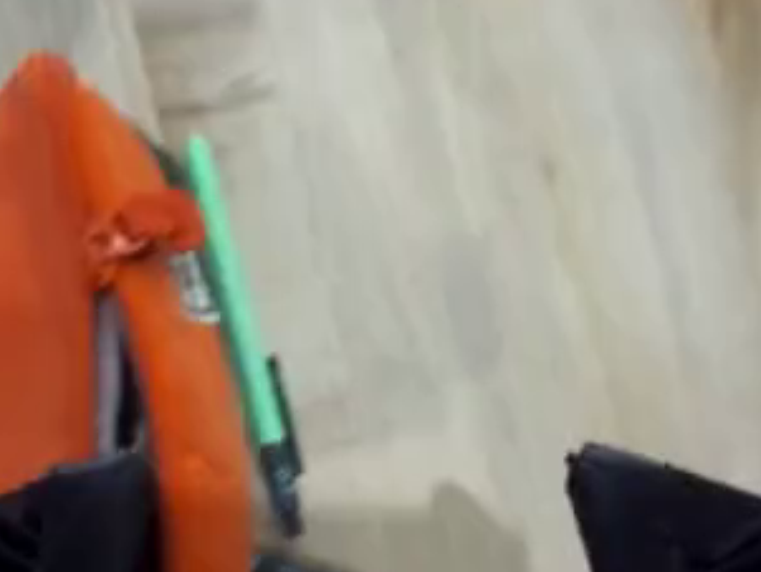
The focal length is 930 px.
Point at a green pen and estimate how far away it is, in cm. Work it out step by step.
Pixel: (266, 406)
Edge pixels: (191, 138), (300, 531)
Apparent span = sqrt((300 - 191)**2 + (531 - 138)**2) = 408 px
Physical span ~ 14.3 cm
Distance from the camera = focal length * physical span / apparent span = 930 * 14.3 / 408 = 32.6 cm
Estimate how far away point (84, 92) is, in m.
0.256
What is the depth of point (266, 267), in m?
0.334
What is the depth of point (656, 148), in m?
0.376
